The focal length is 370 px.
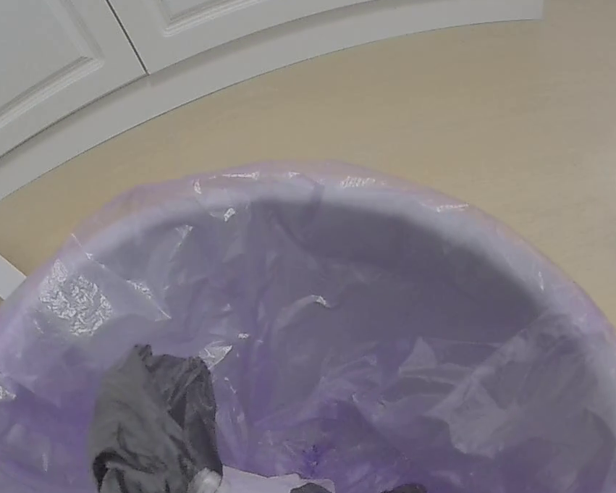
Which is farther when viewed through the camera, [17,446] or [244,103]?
[244,103]

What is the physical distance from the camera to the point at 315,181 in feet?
0.42

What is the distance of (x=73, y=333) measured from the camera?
12.4cm

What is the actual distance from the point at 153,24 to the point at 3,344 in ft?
1.98

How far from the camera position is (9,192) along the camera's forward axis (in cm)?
62.9

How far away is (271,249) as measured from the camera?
0.14m

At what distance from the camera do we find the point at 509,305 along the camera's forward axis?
4.30 inches

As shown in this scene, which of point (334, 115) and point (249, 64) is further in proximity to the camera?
point (249, 64)

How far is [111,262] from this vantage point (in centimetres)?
12.6

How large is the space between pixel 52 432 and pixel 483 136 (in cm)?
57.2

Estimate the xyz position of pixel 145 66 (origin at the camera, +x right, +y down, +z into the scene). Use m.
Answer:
(-0.246, -0.317, 0.592)

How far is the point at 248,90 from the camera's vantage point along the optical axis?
0.67 metres

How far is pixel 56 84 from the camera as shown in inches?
21.28

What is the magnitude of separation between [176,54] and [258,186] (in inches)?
23.34

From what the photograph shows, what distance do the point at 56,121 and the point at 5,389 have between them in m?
0.65

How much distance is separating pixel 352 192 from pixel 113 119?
2.190 feet

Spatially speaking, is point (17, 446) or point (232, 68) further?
point (232, 68)

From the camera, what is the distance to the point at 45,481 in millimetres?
109

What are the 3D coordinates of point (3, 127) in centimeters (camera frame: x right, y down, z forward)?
(-50.6, -25.5, 53.7)

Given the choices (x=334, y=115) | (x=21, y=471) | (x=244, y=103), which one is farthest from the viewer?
(x=244, y=103)

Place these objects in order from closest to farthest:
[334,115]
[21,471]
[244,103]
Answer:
1. [21,471]
2. [334,115]
3. [244,103]

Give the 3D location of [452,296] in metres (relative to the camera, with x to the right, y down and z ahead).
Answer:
(0.046, 0.014, 0.122)

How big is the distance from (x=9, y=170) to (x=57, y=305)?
0.70 meters
